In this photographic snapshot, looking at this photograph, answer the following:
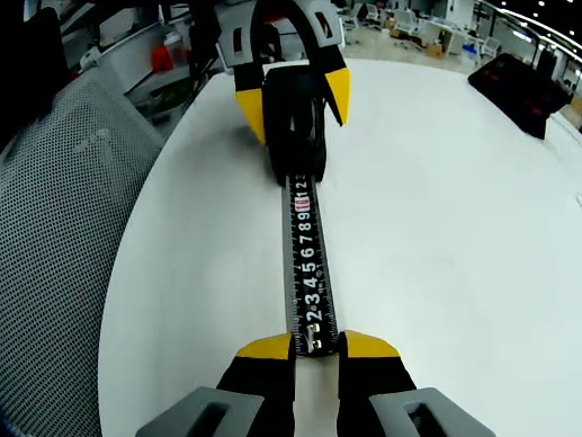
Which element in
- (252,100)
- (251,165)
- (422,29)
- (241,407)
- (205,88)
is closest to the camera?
(241,407)

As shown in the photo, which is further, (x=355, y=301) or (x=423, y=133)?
(x=423, y=133)

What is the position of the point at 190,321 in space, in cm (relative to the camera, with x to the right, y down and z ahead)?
(-6.6, 6.6, 13.5)

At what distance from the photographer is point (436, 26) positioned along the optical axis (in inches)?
84.82

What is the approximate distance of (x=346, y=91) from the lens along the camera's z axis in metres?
0.170

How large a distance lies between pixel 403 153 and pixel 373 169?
4.2cm

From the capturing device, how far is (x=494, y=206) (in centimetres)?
15.6

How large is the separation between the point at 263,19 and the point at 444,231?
0.234 meters

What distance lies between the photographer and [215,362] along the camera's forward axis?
11.9 centimetres

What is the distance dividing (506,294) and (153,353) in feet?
0.816

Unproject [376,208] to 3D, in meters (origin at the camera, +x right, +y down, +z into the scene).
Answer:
(0.064, -0.007, 0.170)

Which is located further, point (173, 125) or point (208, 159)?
point (173, 125)

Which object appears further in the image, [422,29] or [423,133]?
[422,29]

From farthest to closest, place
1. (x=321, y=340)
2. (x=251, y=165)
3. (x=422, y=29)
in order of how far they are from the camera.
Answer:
(x=422, y=29), (x=251, y=165), (x=321, y=340)

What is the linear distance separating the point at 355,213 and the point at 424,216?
0.055 m

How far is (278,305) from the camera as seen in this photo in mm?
137

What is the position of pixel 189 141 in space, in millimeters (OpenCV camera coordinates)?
(-124, -91, 259)

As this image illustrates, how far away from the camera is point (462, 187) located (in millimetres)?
173

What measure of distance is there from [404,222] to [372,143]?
95mm

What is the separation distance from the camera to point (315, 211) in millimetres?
170

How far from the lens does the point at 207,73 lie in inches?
38.88

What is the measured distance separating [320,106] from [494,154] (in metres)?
0.215

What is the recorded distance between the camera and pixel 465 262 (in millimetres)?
134
